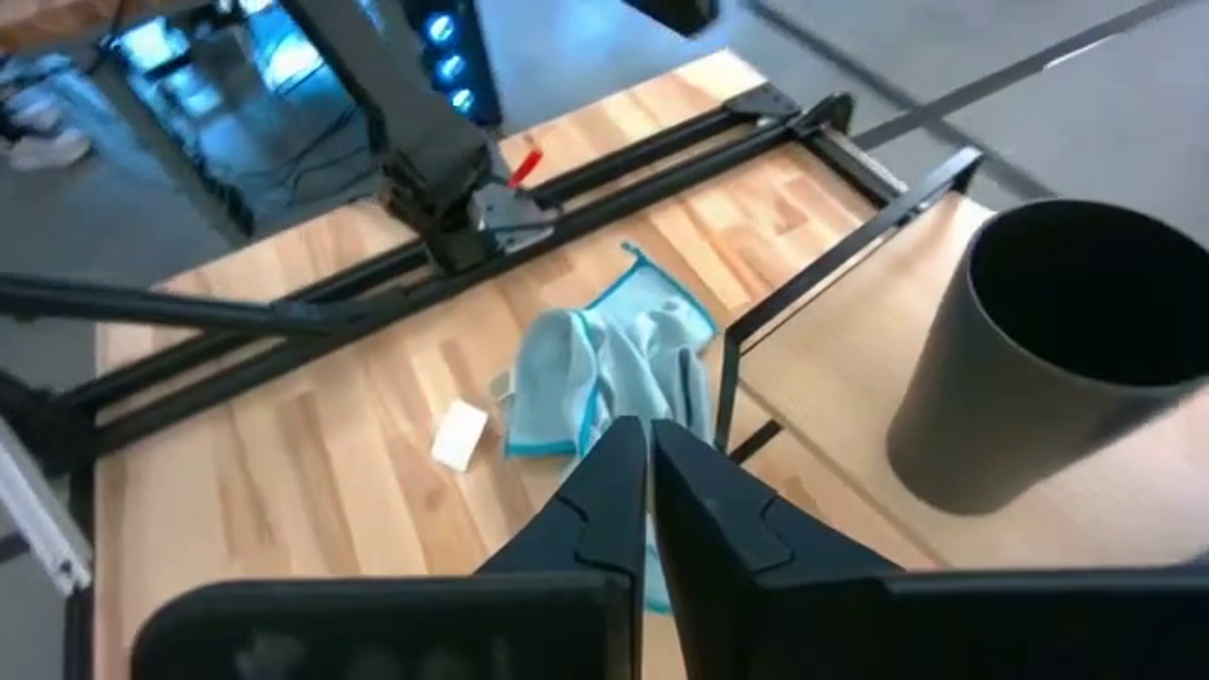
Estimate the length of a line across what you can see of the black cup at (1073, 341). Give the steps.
Physical span ≈ 12.2 cm
Opposite edges: (1008, 501), (1126, 211)
Span in pixels = √((1126 − 1008)² + (501 − 211)²) = 313 px
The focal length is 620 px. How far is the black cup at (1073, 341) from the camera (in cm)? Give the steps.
Distance from the camera = focal length × physical span ÷ span in pixels = 620 × 12.2 ÷ 313 = 24.2 cm
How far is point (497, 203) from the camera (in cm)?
58.7
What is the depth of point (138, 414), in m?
0.54
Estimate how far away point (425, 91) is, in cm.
48.0
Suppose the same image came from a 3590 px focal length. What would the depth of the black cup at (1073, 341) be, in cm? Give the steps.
Distance from the camera = focal length × physical span ÷ span in pixels = 3590 × 12.2 ÷ 313 = 139.9 cm
